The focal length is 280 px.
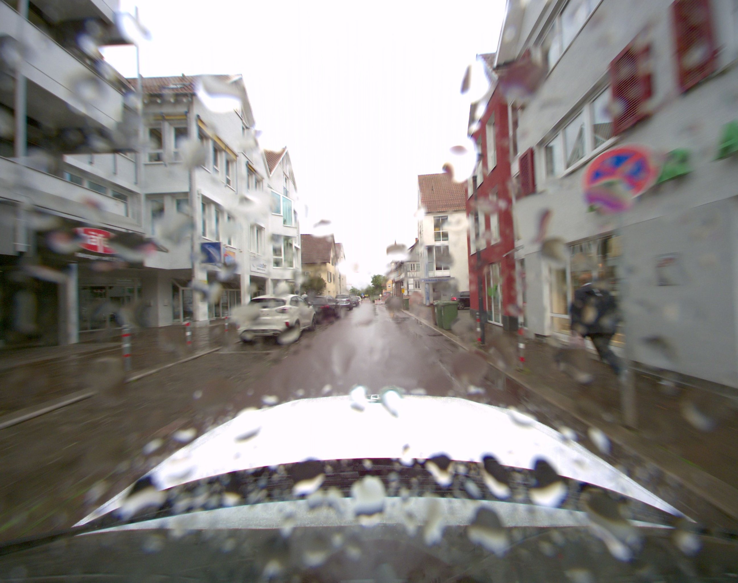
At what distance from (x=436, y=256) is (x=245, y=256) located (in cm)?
1756

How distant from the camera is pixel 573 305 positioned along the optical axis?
14.6ft

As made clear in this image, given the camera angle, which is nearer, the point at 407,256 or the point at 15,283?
the point at 15,283

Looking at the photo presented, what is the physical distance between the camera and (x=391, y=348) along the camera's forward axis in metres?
7.35

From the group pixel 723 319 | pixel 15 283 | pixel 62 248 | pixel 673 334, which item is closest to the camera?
pixel 723 319

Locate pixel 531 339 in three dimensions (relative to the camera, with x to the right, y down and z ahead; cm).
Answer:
(437, 135, 766)

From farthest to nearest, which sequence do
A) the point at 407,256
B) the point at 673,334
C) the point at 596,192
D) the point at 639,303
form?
1. the point at 407,256
2. the point at 639,303
3. the point at 673,334
4. the point at 596,192

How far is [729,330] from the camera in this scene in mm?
3221

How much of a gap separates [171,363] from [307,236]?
3888cm

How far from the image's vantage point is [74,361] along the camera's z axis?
6.33 meters

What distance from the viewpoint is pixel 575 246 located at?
24.3ft

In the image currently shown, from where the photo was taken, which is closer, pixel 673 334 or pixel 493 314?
pixel 673 334

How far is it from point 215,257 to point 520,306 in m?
13.4

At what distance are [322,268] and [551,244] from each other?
115 ft

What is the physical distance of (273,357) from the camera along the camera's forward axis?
8.14 meters

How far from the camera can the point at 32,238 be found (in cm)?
597

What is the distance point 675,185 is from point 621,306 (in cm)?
193

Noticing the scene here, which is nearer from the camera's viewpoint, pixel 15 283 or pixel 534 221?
pixel 534 221

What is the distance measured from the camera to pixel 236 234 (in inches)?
679

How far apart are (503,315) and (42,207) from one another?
41.7 feet

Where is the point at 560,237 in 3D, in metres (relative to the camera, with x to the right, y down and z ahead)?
(4.30, -1.19, 6.37)

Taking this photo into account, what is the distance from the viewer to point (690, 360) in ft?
12.1

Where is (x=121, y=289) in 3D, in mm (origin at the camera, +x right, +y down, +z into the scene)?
(-12571, -2, 13738)
